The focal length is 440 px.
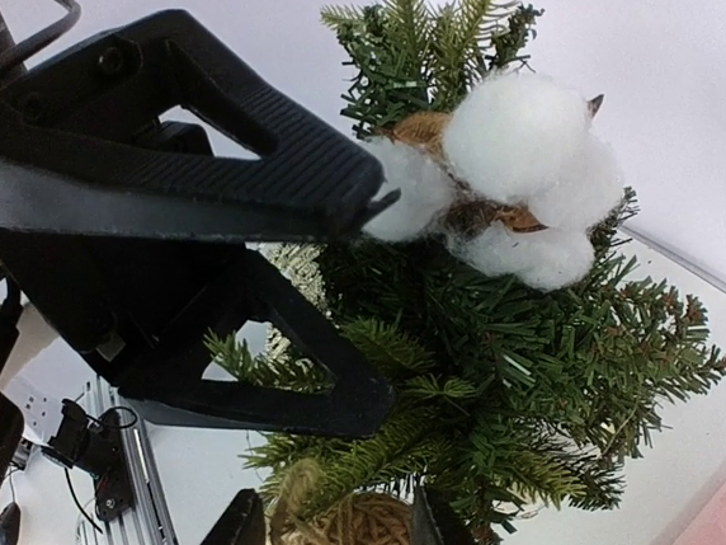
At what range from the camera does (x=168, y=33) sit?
0.081 metres

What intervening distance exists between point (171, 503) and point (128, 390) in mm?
502

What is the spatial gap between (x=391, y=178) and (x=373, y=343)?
54 mm

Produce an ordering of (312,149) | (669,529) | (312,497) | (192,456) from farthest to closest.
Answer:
(192,456), (669,529), (312,497), (312,149)

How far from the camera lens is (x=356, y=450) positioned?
4.73 inches

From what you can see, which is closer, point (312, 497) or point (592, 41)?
point (312, 497)

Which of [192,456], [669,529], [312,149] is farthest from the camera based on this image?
[192,456]

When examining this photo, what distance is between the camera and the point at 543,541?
0.322 m

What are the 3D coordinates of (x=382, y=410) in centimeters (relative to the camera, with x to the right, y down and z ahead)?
(0.5, 3.3, 10.1)

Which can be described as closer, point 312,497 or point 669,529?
point 312,497

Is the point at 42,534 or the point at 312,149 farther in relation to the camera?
the point at 42,534

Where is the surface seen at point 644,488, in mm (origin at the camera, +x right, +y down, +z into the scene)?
(265, 197, 314)

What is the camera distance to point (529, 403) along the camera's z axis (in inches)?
5.29

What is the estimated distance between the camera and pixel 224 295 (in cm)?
13.5

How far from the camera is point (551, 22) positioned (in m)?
0.419

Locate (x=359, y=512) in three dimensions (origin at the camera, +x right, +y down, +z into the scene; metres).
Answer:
(0.000, 0.071, 0.116)

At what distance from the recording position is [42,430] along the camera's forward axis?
1.404 feet

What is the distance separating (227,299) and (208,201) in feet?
0.276

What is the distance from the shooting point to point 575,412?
12.6 cm

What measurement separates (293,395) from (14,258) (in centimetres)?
7.6

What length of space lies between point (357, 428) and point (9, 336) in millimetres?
95

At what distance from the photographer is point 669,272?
0.445 metres

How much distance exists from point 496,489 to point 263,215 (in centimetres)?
12.7
